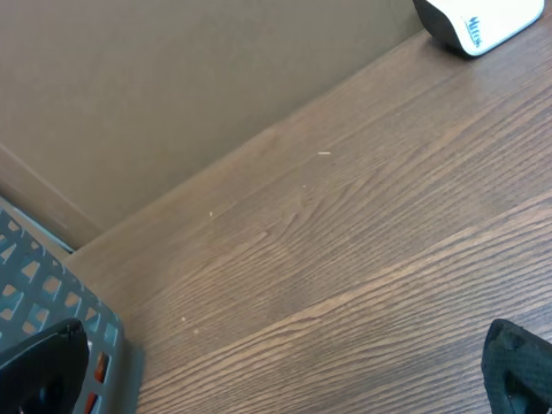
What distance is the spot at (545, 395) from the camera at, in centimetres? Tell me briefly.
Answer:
The distance between the lens and the spot at (545, 395) is 6.7 centimetres.
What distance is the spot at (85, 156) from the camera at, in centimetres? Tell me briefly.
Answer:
The distance between the lens and the spot at (85, 156) is 66.0 centimetres.
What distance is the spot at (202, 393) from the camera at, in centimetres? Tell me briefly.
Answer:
The distance between the lens and the spot at (202, 393) is 29.2 centimetres.
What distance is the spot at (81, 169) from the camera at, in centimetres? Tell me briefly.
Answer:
The distance between the lens and the spot at (81, 169) is 67.8 centimetres.
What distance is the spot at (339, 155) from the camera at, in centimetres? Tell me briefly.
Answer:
The distance between the lens and the spot at (339, 155) is 42.2 centimetres.
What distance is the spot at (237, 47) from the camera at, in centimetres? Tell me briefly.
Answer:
The distance between the lens and the spot at (237, 47) is 54.7 centimetres.
